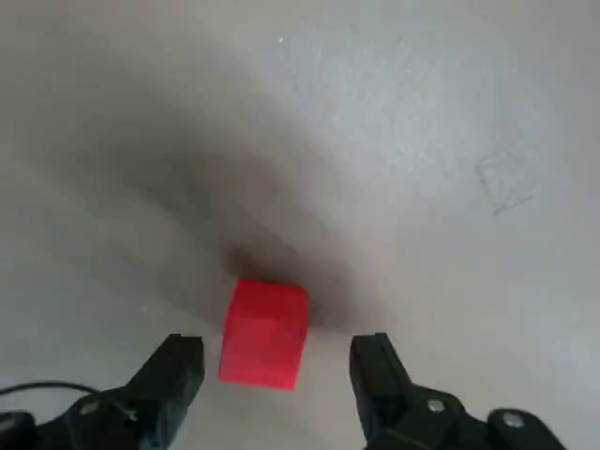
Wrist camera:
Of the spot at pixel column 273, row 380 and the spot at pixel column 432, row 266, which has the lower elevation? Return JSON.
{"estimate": "spot at pixel column 432, row 266"}
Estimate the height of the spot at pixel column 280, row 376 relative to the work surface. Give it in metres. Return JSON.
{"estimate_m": 0.037}
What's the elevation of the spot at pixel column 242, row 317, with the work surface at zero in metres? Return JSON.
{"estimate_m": 0.034}
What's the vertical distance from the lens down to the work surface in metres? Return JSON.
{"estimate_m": 0.169}
